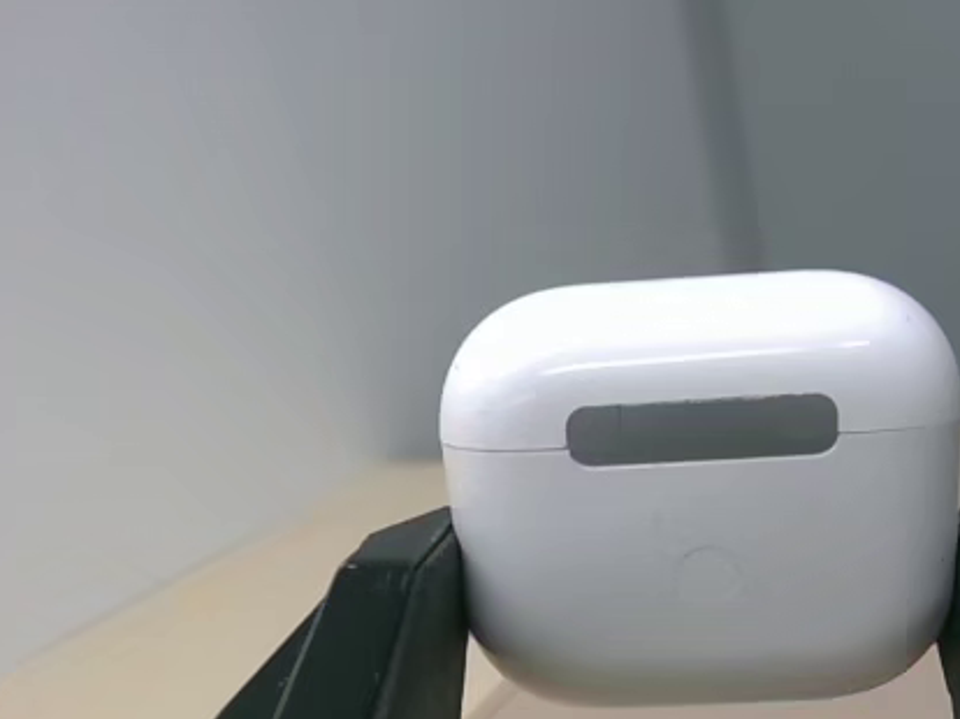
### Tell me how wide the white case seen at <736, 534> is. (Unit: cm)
approximately 4.7 centimeters

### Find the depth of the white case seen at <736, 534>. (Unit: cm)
approximately 8.5 centimeters

